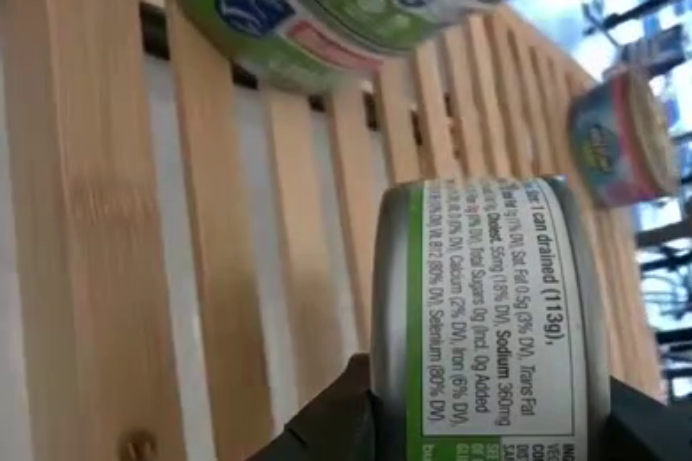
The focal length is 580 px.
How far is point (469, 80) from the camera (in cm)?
26.6
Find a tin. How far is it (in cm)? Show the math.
Pixel: (488, 334)
Edges: (373, 388), (607, 388)
Size in pixels = 607 - 373 = 234 px
True size ~ 3.3 cm
Distance = focal length * true size / size in pixels = 580 * 3.3 / 234 = 8.2 cm
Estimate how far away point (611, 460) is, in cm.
7.6
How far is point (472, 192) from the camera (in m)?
0.10
